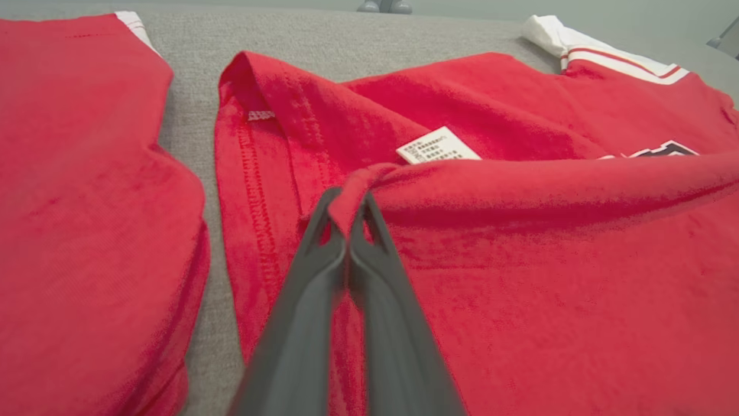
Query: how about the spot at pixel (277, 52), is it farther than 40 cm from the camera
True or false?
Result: false
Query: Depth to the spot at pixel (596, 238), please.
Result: about 0.172 m
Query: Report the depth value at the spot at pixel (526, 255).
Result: about 0.157 m
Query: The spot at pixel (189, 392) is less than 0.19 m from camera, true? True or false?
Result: true
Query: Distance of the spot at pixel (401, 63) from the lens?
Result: about 0.246 m
